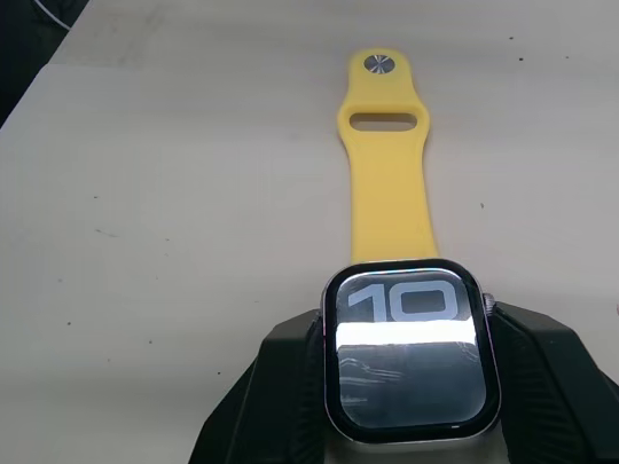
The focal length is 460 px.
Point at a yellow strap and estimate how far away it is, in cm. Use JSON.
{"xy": [391, 223], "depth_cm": 12.1}
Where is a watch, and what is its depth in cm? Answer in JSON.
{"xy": [409, 355], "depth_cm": 8.8}
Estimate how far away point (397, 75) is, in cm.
15.3
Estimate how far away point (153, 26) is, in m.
0.173
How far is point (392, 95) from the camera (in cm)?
14.6
